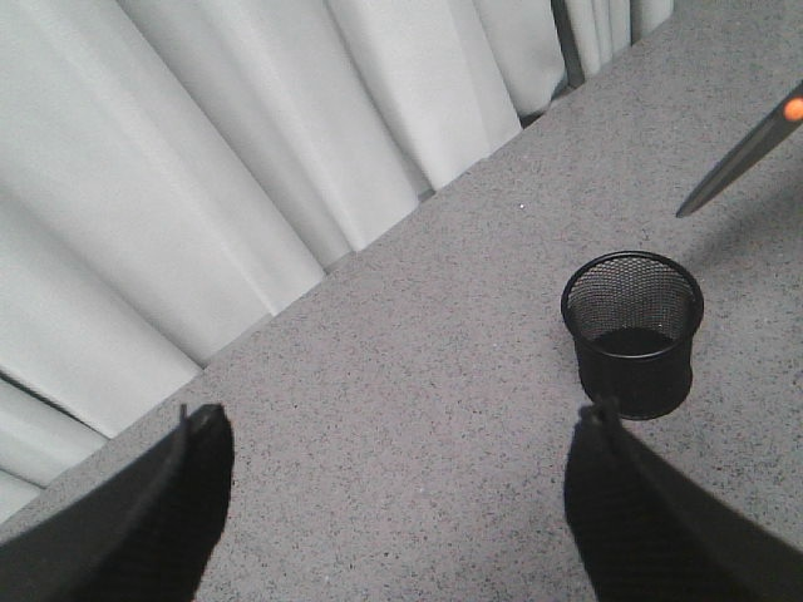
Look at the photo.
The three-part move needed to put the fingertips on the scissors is 19.1 cm to the right, 3.5 cm up and 21.6 cm forward.
